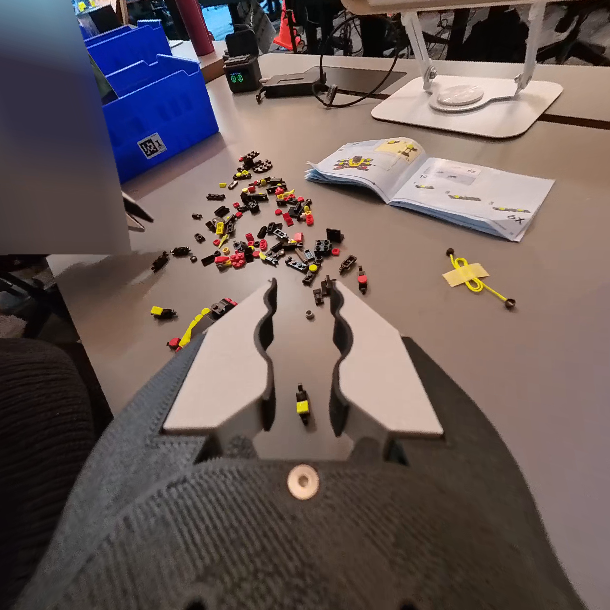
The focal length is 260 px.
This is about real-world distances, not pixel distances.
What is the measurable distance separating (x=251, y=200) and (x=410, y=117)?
0.281 metres

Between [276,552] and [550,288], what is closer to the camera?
[276,552]

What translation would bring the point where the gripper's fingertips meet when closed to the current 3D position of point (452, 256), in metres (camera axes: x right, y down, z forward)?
(0.137, -0.030, 0.085)

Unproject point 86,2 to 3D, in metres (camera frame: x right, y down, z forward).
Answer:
(-1.184, -1.640, 1.387)

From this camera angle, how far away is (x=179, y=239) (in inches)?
13.31

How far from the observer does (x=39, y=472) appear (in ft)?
0.516

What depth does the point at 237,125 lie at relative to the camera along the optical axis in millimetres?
512

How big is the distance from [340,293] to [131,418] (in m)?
0.089

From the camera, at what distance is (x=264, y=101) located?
0.561 m

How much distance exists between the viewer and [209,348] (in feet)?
0.285

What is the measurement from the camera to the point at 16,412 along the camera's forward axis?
168mm

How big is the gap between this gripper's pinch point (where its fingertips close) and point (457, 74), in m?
0.558

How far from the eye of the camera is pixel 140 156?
453mm

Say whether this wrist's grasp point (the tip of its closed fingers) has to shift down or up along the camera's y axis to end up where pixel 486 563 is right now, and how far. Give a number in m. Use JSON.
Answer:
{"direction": "down", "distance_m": 0.055}

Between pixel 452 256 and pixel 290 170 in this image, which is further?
pixel 290 170

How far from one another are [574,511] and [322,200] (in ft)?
1.091

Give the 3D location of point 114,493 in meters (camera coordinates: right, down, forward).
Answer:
(-0.038, 0.038, 0.051)

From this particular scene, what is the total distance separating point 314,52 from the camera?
209.1 cm

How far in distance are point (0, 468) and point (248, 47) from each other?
0.806m

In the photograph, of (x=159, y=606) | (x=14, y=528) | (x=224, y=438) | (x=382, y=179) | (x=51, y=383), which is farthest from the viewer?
(x=382, y=179)

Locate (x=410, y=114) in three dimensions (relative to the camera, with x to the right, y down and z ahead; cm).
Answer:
(16.4, -29.6, 39.8)

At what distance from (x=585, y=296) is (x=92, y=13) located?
130.6cm

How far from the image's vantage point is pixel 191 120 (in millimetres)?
469

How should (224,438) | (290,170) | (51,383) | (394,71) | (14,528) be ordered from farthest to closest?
(394,71) → (290,170) → (51,383) → (14,528) → (224,438)

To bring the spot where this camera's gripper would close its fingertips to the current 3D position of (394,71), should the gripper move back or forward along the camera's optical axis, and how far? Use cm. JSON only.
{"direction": "forward", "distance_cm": 36.1}

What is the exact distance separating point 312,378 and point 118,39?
2.947 feet

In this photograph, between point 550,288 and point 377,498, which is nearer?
point 377,498
